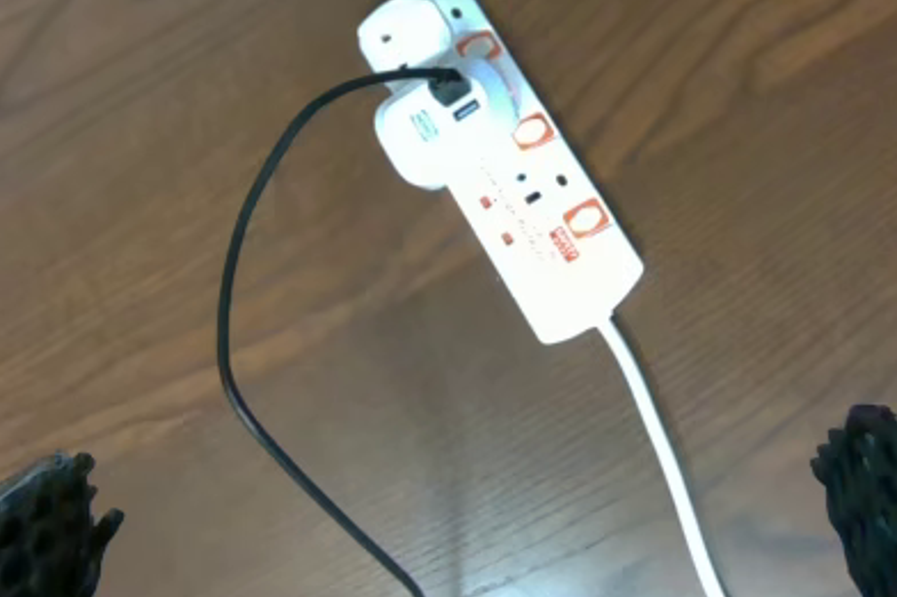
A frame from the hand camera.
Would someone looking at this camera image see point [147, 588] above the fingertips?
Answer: No.
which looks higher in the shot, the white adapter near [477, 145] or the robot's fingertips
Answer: The white adapter near [477, 145].
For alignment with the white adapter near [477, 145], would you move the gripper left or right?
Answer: Right.
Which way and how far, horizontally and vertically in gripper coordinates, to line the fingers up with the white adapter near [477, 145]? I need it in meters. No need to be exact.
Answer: 0.02 meters to the right; 0.05 meters down.
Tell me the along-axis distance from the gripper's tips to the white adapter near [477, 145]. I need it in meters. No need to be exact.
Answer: 0.28 meters.
